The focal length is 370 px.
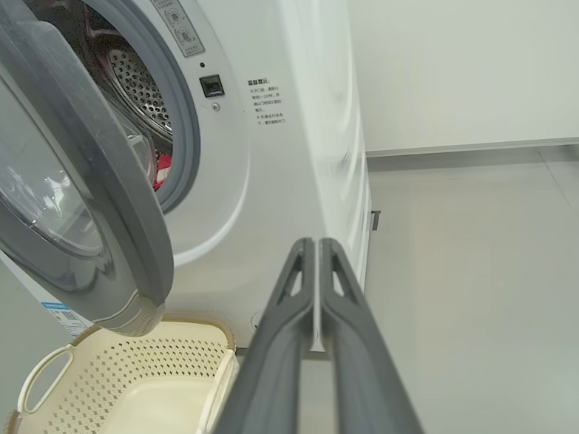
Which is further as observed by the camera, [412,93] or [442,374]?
[412,93]

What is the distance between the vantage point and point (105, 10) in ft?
1.191

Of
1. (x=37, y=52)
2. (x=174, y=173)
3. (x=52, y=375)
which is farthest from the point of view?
(x=52, y=375)

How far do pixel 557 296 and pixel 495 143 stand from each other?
438mm

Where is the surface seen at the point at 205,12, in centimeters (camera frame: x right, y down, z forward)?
(-7.5, -18.1, 33.1)

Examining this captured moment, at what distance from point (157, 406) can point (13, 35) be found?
1.910ft

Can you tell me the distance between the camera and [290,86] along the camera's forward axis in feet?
1.153

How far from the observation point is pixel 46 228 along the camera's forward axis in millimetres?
499

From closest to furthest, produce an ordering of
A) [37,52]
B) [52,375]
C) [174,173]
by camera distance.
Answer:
1. [37,52]
2. [174,173]
3. [52,375]

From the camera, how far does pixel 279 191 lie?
1.378ft

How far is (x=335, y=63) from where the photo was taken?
0.520m

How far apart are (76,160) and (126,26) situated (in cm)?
20.1

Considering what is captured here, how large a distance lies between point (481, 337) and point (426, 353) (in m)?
0.096

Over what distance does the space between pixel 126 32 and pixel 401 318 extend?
58.2 centimetres

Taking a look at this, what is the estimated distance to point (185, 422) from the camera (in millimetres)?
552

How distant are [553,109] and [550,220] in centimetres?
26.0

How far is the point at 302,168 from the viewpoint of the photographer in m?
0.398

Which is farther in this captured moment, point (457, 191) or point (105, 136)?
point (457, 191)

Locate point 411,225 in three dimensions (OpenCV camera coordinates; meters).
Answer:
(0.295, 0.019, 0.862)

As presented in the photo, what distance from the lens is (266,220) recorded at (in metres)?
0.449

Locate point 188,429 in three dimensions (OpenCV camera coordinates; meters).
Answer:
(-0.159, 0.333, 0.540)

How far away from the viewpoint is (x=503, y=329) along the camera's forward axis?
0.565m

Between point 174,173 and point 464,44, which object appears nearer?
point 174,173
